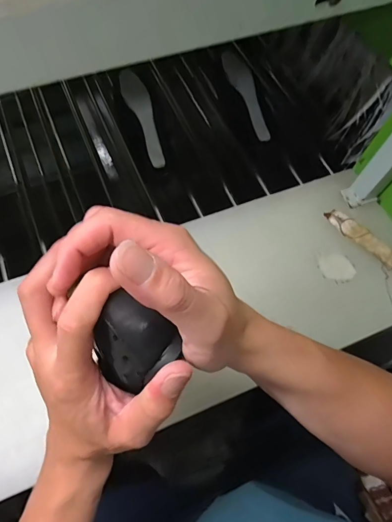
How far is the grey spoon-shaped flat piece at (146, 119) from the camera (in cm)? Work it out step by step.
Opposite edges: (123, 70), (165, 165)
Real size: about 17.9 cm
Size in the image = sqrt((165 - 123)^2 + (165 - 70)^2) = 104 px
Focal length: about 370 px
Depth = focal length * real size / size in the image = 370 * 17.9 / 104 = 63.7 cm
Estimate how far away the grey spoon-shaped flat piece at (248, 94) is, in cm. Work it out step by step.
Opposite edges: (225, 50), (270, 139)
Real size: about 17.7 cm
Size in the image = sqrt((270 - 225)^2 + (139 - 50)^2) = 100 px
Depth = focal length * real size / size in the image = 370 * 17.7 / 100 = 65.5 cm
